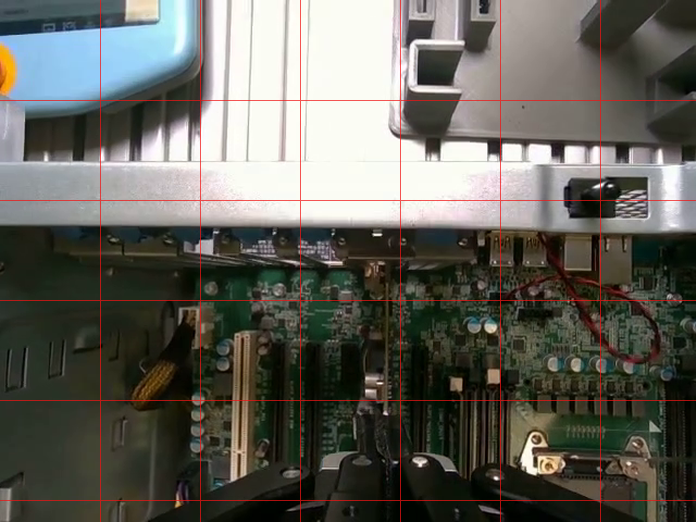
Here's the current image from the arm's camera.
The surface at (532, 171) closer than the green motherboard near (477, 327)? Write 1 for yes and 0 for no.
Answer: 1
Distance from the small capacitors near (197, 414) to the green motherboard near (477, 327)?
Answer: ~169 mm
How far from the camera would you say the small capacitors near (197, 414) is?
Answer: ~247 mm
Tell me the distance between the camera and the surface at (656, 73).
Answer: ~256 mm
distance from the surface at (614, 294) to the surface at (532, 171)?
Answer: ~183 mm
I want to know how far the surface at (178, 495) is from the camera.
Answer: ~225 mm
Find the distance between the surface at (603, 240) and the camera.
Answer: ~218 mm
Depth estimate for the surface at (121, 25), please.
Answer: ~249 mm
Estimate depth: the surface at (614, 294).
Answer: ~243 mm
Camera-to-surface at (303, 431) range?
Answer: ~252 mm
